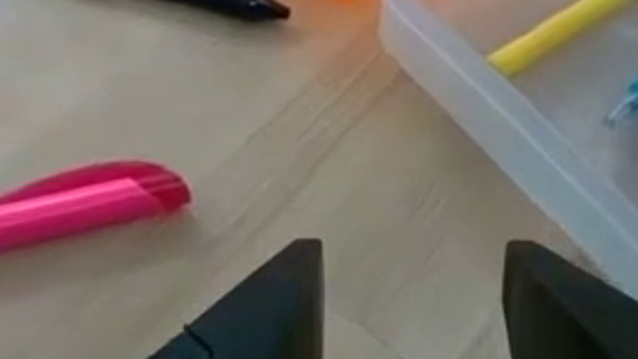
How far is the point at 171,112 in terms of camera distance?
0.740 feet

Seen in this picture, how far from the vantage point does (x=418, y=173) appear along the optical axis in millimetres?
223

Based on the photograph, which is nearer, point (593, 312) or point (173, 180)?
point (593, 312)

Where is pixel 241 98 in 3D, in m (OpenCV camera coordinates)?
(-0.024, -0.025, 0.230)

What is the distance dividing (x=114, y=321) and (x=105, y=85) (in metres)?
0.075

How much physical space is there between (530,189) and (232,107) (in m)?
0.094

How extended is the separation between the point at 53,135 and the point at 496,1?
6.05 inches

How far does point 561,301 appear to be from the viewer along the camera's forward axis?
0.082 meters

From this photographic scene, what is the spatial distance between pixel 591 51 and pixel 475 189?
0.074 m

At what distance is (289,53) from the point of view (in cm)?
24.0

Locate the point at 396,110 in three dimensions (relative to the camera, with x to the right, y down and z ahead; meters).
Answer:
(0.025, -0.022, 0.233)

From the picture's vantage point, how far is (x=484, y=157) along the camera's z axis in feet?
0.749

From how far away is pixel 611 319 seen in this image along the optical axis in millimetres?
78

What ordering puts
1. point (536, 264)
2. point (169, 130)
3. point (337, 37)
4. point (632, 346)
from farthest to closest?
point (337, 37), point (169, 130), point (536, 264), point (632, 346)

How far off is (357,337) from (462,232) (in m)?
0.045

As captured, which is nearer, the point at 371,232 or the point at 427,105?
the point at 371,232

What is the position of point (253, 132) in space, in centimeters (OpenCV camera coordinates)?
(-2.0, -1.4, 22.5)

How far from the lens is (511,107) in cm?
20.2

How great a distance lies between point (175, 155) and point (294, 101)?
4.1cm

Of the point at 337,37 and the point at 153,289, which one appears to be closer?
the point at 153,289

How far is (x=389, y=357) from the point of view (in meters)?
0.197

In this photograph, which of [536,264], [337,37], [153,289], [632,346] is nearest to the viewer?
[632,346]

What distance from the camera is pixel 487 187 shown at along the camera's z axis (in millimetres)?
224
